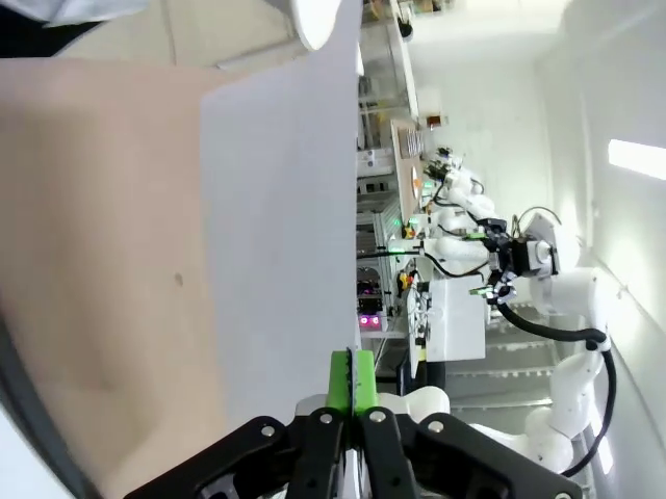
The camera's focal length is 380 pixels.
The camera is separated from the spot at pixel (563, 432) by 0.71 meters.
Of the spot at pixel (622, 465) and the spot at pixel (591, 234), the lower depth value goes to the spot at pixel (622, 465).
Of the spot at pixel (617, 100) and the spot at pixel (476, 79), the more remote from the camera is the spot at pixel (476, 79).
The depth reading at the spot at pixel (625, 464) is 2.14 meters.
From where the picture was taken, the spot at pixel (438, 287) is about 2.46 meters away.
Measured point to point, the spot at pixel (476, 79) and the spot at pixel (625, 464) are 4.70 meters apart.
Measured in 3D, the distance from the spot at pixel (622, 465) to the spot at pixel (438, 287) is 2.46 meters.
